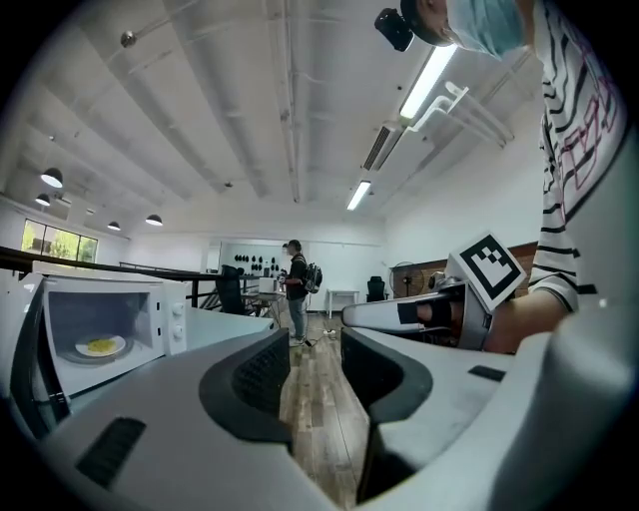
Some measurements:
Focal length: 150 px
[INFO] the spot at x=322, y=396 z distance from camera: 1.1 meters
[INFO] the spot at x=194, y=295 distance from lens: 1.3 meters
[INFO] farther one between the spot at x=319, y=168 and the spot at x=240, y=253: The spot at x=240, y=253
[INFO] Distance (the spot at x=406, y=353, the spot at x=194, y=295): 1.8 meters
